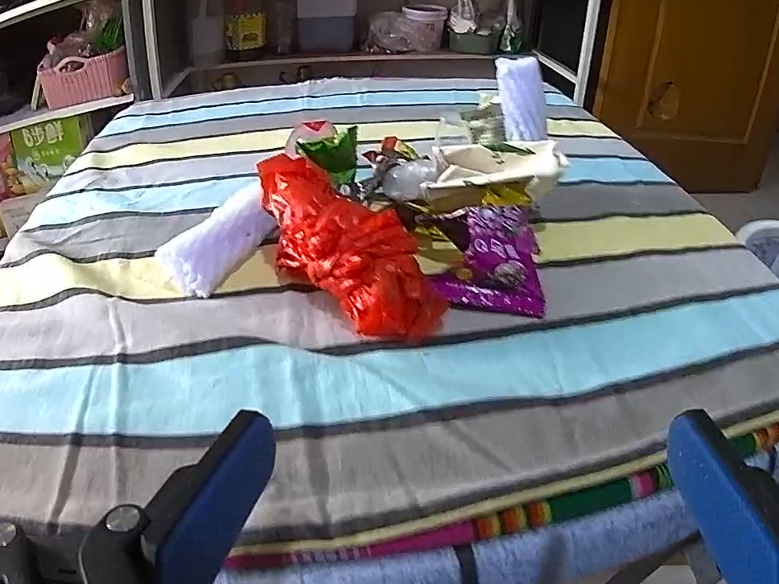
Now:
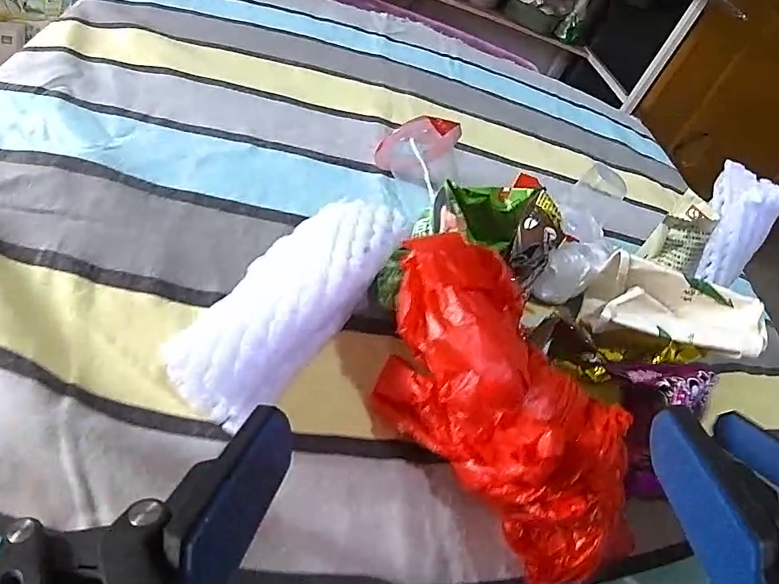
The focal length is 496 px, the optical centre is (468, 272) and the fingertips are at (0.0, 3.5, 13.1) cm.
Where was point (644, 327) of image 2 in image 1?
[454, 184]
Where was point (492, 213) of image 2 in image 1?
[329, 151]
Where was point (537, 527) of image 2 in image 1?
[347, 289]
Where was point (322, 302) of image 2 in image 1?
[236, 219]
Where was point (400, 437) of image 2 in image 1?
[294, 282]
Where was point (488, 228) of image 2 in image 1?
[328, 161]
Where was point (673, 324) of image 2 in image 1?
[481, 177]
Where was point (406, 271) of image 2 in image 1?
[262, 182]
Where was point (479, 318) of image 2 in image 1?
[291, 184]
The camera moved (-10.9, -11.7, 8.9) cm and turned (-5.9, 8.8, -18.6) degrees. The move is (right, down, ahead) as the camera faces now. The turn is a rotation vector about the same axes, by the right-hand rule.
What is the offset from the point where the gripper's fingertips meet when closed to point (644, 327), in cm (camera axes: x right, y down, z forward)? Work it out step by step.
In image 1: (454, 184)
Lens distortion: small
With the camera's turn undone = (454, 184) rotated by (5.9, -8.8, 18.6) degrees = (415, 117)
Shift in x = 415 - 644 = -229 px
Pixels from centre = 415 - 468 = -53 px
Depth = (focal length * move right - pixels from centre * move ahead) / shift = (496 * (-10.9) - (-53) * 8.9) / (-229) = (-5406.4 - (-471.7)) / (-229) = -4934.7 / (-229) = 21.5 cm
Right of the camera: about 8.1 cm
Down from the camera: about 2.5 cm
Offset = (right, down, depth) - fingertips = (8.1, 2.5, 21.5) - (0.0, 3.5, 13.1) = (8.1, -1.0, 8.4) cm
Between the fingers? no
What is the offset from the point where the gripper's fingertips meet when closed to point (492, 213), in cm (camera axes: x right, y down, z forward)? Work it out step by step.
In image 1: (329, 151)
Lens distortion: small
With the camera's turn undone = (329, 151) rotated by (5.9, -8.8, 18.6) degrees = (297, 33)
Shift in x = 297 - 492 = -195 px
Pixels from centre = 297 - 468 = -171 px
Depth = (focal length * move right - pixels from centre * move ahead) / shift = (496 * (-10.9) - (-171) * 8.9) / (-195) = (-5406.4 - (-1521.9)) / (-195) = -3884.5 / (-195) = 19.9 cm
Right of the camera = (x - centre x) * depth / focal length = (492 - 468) * 19.9 / 496 = 1.0 cm
Down from the camera = (y - centre y) * depth / focal length = (213 - 272) * 19.9 / 496 = -2.4 cm
Offset = (right, down, depth) - fingertips = (1.0, -2.4, 19.9) - (0.0, 3.5, 13.1) = (1.0, -5.9, 6.8) cm
Between the fingers? no
